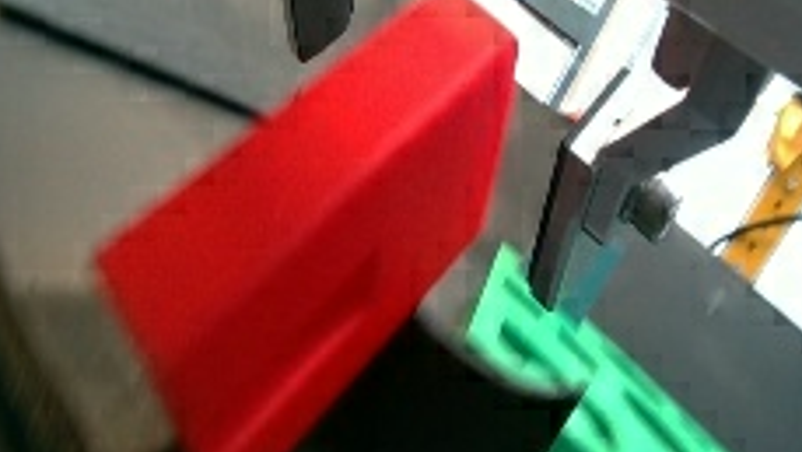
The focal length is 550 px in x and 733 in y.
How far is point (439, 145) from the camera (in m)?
0.126
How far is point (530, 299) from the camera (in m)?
0.338
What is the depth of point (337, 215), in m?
0.107
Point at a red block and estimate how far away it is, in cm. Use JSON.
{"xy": [253, 296], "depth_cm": 9.8}
